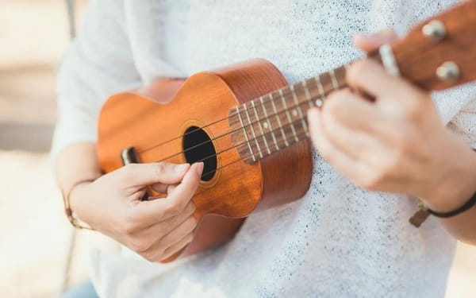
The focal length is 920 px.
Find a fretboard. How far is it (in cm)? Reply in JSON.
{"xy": [280, 115], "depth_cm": 87.5}
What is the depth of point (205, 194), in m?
1.078
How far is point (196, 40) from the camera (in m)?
1.168
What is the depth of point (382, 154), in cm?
75.7
